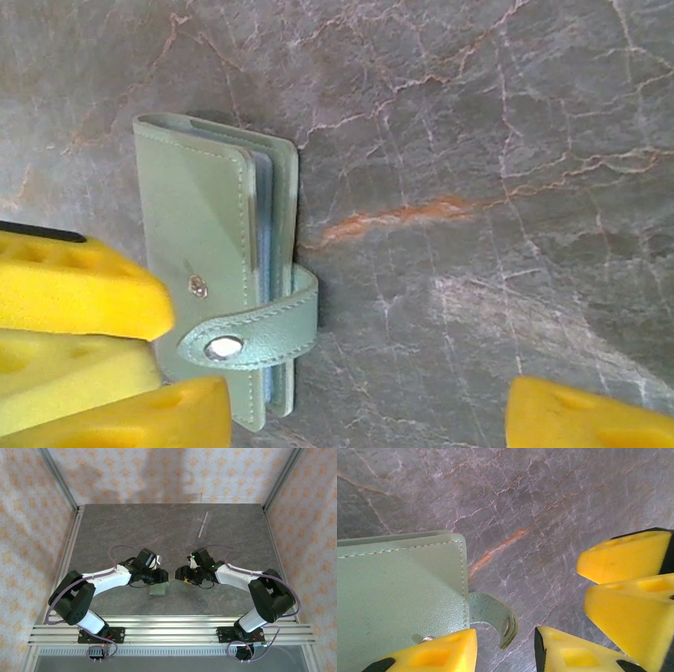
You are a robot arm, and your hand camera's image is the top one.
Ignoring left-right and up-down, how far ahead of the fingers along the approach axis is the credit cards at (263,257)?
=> Approx. 6.4 centimeters.
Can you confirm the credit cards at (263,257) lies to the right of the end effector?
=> No
